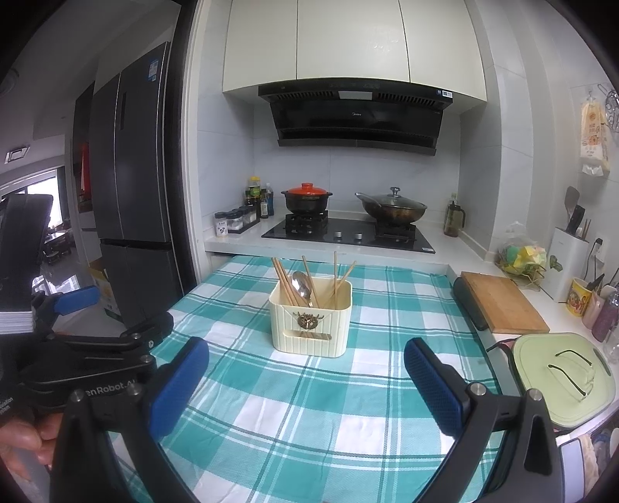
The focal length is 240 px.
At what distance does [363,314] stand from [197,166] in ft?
2.842

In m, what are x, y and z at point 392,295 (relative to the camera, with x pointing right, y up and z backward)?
(0.274, -0.088, -0.706)

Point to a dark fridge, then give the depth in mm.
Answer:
(131, 186), 948 mm

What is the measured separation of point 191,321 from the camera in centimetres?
57.6

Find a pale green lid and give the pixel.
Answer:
(565, 372)

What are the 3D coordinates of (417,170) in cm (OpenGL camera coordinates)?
(65.5, 56.6, -119.4)

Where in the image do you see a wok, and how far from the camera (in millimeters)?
(390, 211), 956 millimeters

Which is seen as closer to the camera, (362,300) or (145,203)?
(362,300)

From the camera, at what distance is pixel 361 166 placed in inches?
50.11

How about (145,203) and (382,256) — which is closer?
(382,256)

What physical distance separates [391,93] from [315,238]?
2.476 ft

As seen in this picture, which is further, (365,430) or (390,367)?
(390,367)

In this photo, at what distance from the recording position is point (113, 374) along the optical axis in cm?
8.6

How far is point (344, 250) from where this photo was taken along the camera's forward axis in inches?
35.76

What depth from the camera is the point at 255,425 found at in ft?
1.071

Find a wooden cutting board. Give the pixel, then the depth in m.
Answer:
[499,306], 0.479 m

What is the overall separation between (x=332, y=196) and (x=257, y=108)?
760 millimetres

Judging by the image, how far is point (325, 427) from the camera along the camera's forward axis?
1.075ft

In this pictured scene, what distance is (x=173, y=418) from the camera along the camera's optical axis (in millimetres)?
72

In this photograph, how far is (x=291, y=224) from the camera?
114.0 cm

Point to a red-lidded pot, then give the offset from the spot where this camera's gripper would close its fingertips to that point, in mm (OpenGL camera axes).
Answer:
(307, 199), offset (11, 353, -954)

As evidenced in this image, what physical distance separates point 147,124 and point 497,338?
1.511 meters
